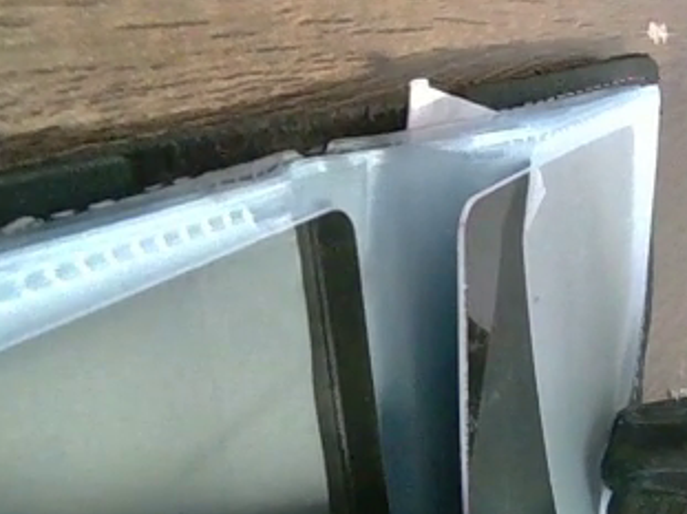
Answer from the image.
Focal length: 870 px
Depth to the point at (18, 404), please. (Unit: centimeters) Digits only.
5.9
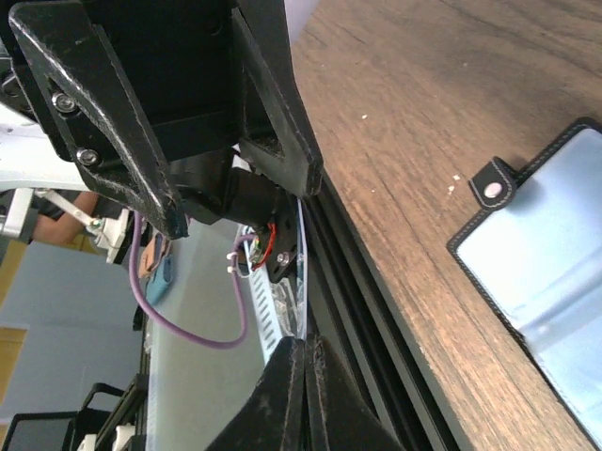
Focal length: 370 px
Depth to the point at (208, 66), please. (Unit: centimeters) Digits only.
14.9
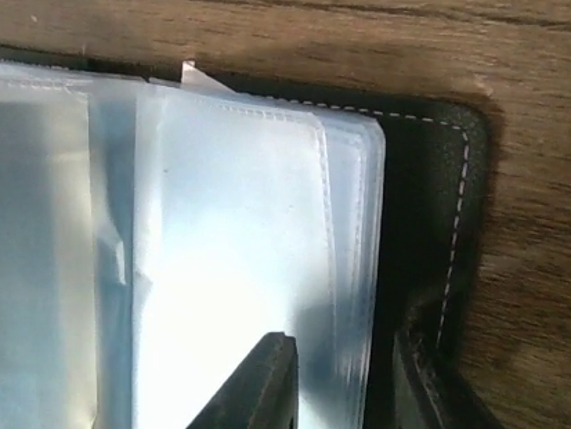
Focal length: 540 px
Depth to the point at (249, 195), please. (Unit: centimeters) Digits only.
10.3
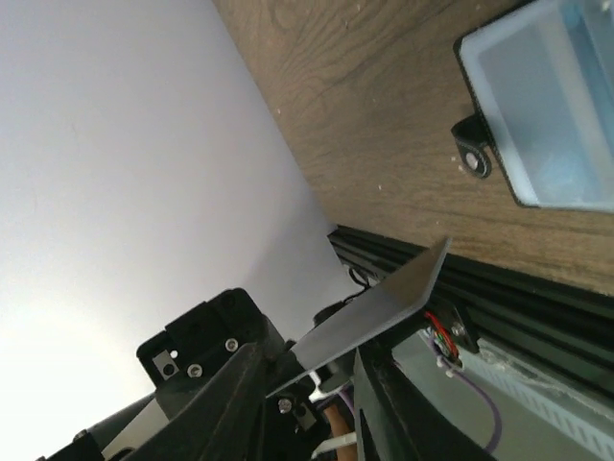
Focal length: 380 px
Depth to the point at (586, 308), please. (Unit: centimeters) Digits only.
23.0
